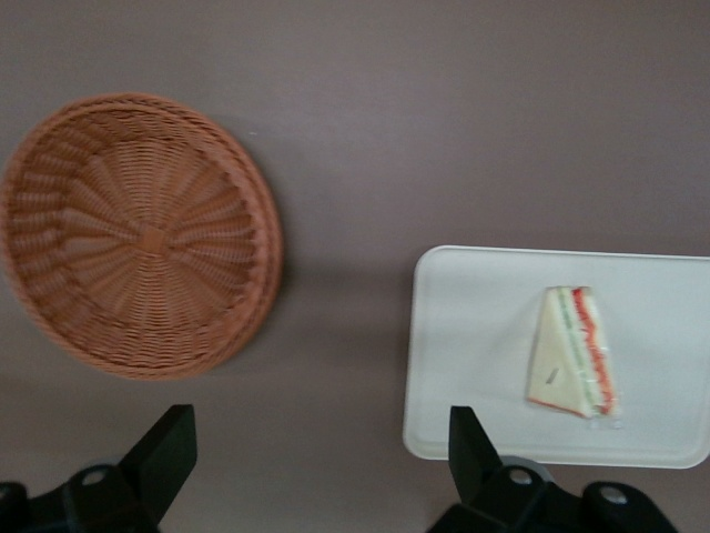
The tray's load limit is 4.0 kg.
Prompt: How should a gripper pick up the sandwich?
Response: Gently, without squashing it

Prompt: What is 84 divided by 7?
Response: 84 divided by 7 is 12.

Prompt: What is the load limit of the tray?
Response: The tray's load limit is 4.0 kg.

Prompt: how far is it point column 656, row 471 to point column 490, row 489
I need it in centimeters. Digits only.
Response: 59.5

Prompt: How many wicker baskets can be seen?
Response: There is one wicker basket.

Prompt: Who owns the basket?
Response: Can't tell from the photo

